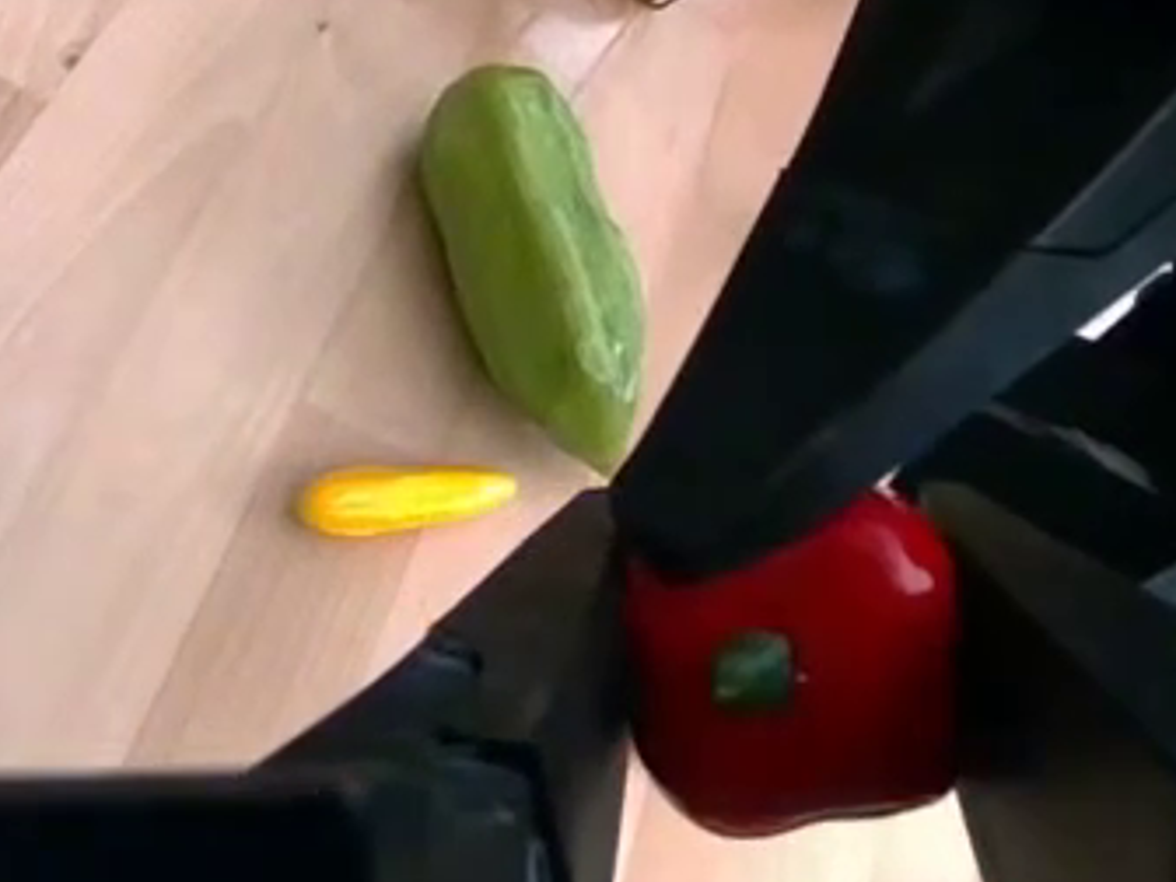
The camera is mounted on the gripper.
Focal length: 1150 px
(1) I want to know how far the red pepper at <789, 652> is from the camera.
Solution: approx. 0.088 meters
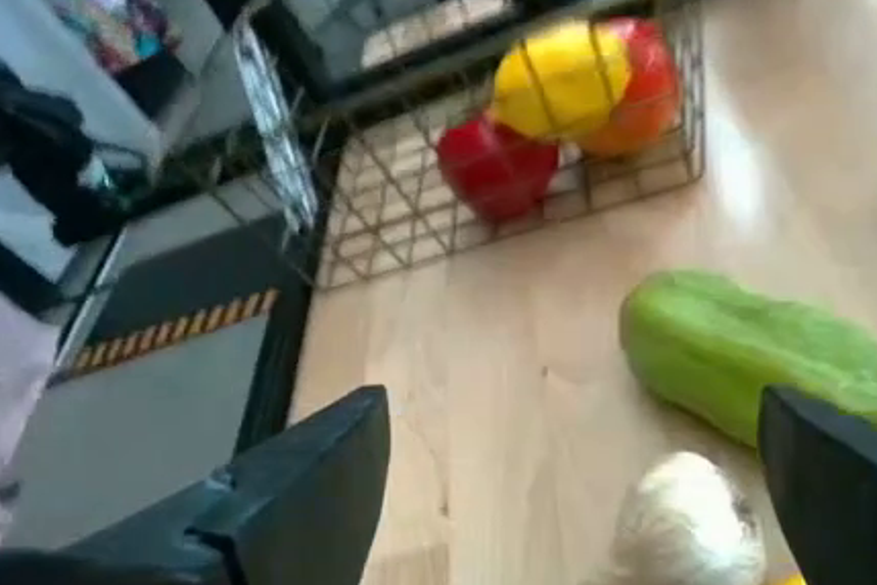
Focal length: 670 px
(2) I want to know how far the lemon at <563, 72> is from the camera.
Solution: approx. 0.318 meters
